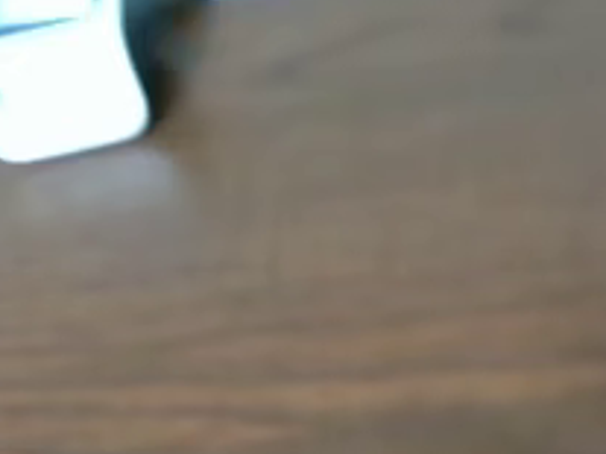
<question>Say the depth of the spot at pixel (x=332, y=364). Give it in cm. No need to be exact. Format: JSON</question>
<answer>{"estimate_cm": 37}</answer>
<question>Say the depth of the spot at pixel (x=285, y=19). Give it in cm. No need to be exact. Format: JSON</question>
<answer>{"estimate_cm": 59}</answer>
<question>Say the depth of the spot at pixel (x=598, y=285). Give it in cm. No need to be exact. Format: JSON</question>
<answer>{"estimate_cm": 36}</answer>
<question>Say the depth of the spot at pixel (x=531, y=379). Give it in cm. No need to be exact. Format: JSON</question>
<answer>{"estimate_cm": 34}</answer>
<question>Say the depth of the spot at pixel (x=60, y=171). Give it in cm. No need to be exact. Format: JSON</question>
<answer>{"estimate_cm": 52}</answer>
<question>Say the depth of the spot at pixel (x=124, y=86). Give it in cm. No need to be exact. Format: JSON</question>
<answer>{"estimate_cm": 50}</answer>
